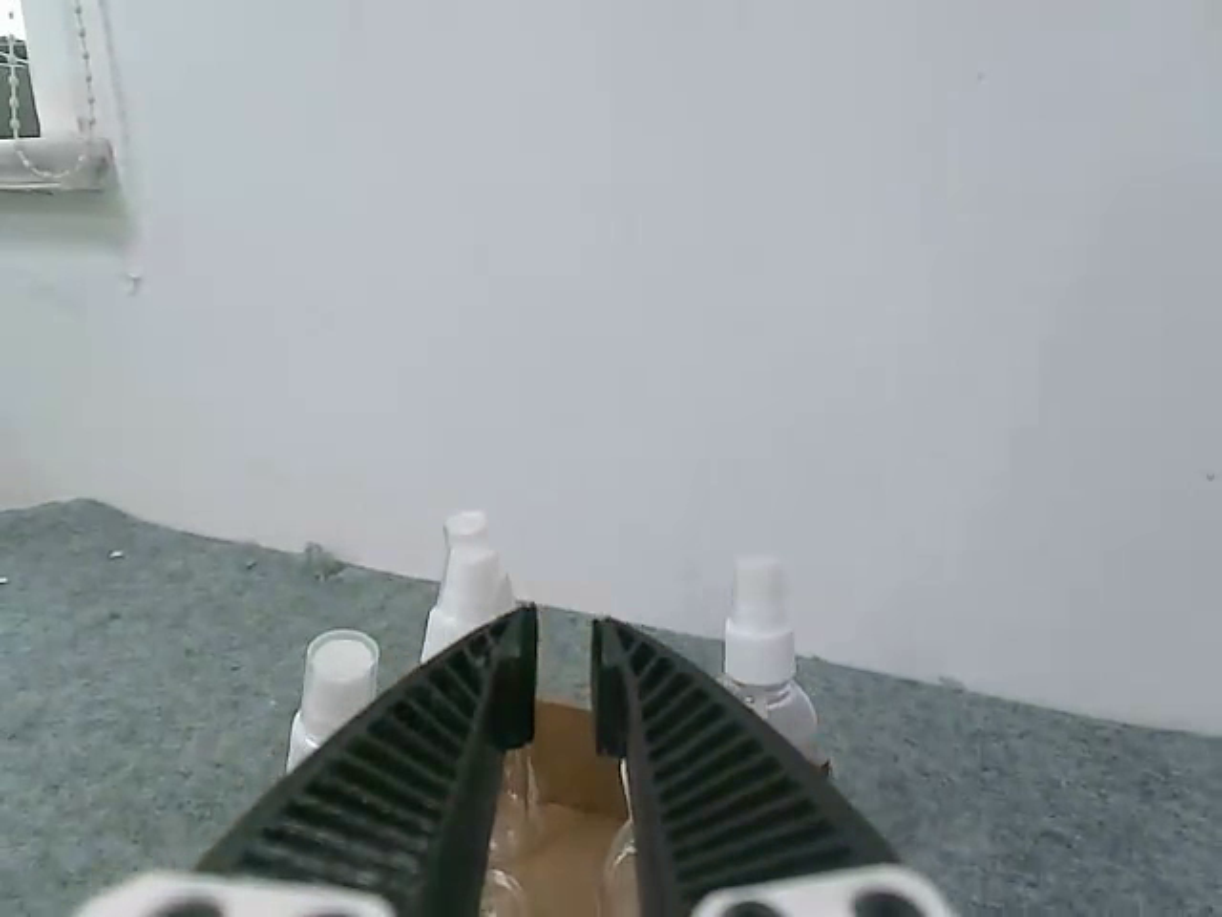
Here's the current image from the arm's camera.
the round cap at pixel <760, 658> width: 0.8 in
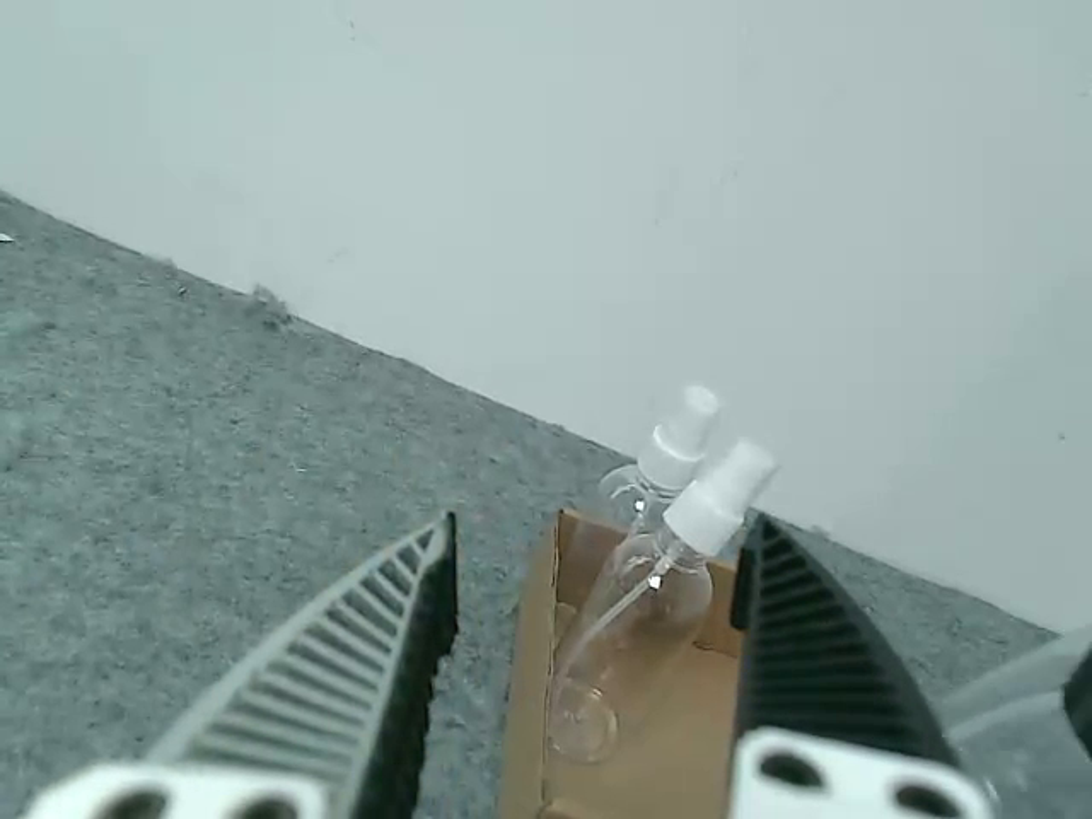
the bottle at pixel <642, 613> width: 1.9 in
